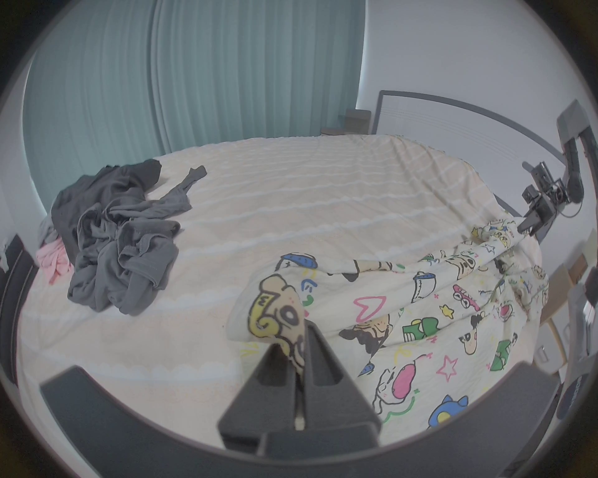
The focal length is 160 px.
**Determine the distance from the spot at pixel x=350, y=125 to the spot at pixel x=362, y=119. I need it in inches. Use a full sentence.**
As the crow flies, the spot at pixel x=350, y=125 to the spot at pixel x=362, y=119 is 7 inches.

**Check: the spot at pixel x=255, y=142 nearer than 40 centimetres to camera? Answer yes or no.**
no

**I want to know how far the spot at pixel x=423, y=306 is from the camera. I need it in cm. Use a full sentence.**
The camera sees the spot at pixel x=423, y=306 at a depth of 14 centimetres.

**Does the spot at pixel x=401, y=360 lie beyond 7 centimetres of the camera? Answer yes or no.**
yes

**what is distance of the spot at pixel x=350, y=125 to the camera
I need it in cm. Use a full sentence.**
In this image, the depth of the spot at pixel x=350, y=125 is roughly 134 centimetres.

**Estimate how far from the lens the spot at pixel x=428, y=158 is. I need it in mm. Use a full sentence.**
Looking through the camera, the spot at pixel x=428, y=158 is about 555 millimetres away.

